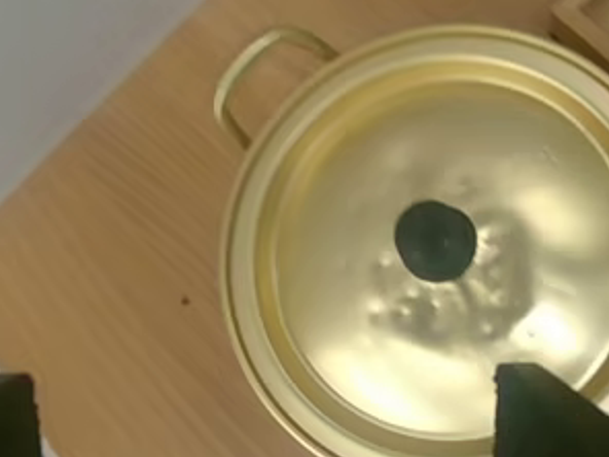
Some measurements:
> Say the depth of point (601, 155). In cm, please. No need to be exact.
28 cm.
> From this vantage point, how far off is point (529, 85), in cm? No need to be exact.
29 cm.
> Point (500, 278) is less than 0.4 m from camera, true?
Yes.
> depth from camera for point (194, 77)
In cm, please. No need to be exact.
42 cm.
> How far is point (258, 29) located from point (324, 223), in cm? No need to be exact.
15 cm.
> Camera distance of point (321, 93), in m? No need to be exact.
0.31 m.
